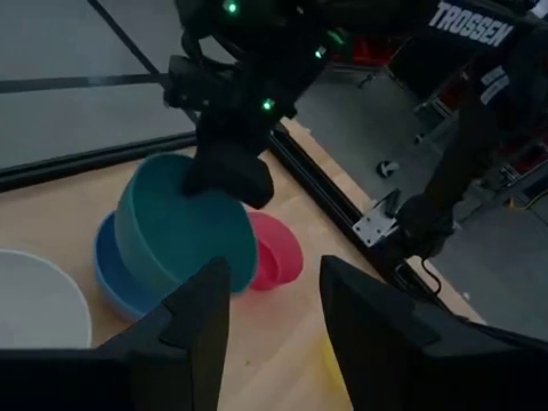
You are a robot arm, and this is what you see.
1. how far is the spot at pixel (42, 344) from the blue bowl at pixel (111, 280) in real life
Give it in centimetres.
The distance from the blue bowl at pixel (111, 280) to the spot at pixel (42, 344) is 8.5 centimeters.
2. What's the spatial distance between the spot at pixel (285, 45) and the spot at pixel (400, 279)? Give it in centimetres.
Straight-line distance, the spot at pixel (285, 45) to the spot at pixel (400, 279): 55.5 centimeters.
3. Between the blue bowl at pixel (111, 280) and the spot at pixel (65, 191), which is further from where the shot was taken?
For the spot at pixel (65, 191) versus the blue bowl at pixel (111, 280), the deeper object is the spot at pixel (65, 191).
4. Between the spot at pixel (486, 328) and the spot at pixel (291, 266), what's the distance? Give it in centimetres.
A straight line from the spot at pixel (486, 328) to the spot at pixel (291, 266) would be 38.5 centimeters long.
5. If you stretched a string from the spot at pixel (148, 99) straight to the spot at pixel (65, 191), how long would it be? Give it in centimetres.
The segment joining the spot at pixel (148, 99) and the spot at pixel (65, 191) has a length of 160.4 centimeters.
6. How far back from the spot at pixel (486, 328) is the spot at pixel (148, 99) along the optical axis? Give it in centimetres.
The depth of the spot at pixel (148, 99) exceeds that of the spot at pixel (486, 328) by 124.3 centimeters.
